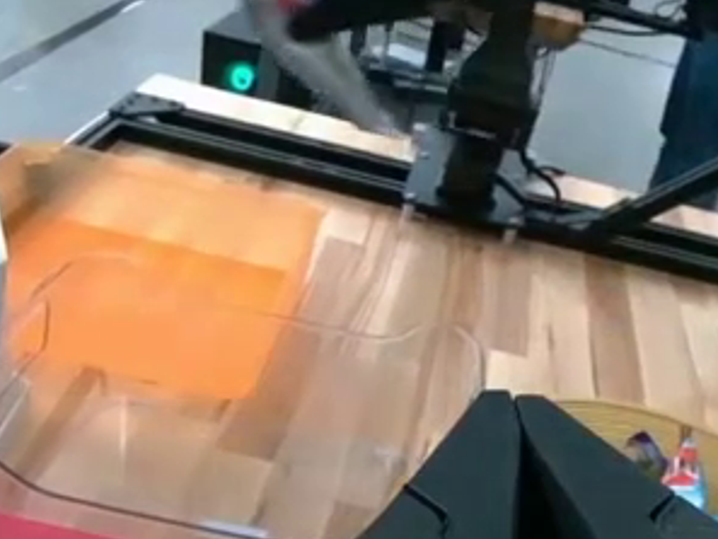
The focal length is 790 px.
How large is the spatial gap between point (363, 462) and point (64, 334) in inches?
9.14

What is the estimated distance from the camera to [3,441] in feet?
1.598

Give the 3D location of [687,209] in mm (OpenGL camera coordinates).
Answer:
(417, 77, -952)

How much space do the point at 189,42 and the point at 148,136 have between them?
315.5 centimetres

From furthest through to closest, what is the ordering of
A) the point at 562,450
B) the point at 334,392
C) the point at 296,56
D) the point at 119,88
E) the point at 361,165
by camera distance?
the point at 119,88, the point at 361,165, the point at 334,392, the point at 296,56, the point at 562,450

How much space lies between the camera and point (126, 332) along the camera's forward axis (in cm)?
59.0

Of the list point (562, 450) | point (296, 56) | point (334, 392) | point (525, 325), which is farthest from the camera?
point (525, 325)

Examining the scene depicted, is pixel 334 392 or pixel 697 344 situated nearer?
pixel 334 392

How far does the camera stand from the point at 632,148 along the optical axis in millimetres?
3218

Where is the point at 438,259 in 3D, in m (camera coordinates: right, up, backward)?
(0.080, 0.009, -0.761)

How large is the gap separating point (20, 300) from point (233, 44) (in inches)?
76.33

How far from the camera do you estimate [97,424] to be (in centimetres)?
51.5

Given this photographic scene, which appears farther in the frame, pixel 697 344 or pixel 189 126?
pixel 189 126

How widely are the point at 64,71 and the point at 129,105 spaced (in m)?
2.635

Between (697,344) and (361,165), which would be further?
(361,165)

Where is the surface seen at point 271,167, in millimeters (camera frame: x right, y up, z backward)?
(-89, 107, -854)

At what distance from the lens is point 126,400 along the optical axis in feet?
1.758

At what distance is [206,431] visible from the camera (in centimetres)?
52.3

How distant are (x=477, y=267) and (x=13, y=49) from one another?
3.175m

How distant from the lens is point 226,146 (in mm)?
861

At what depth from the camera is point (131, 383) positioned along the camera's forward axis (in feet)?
1.805

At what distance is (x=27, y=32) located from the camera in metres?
3.593

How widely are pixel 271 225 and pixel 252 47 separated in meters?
1.809
